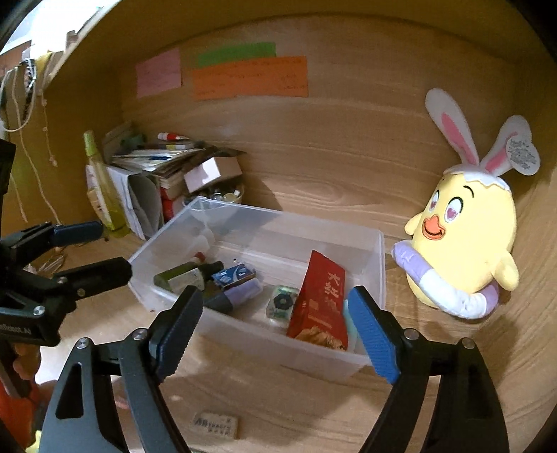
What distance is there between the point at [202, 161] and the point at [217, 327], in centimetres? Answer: Straight line: 25.2 centimetres.
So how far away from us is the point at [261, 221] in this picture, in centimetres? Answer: Its depth is about 28.8 centimetres.
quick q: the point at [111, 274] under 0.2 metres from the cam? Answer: yes
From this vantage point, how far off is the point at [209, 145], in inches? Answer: Estimated at 14.9 inches.
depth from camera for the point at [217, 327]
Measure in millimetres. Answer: Around 171 millimetres.
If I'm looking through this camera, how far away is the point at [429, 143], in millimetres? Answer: It's roughly 240 millimetres from the lens.
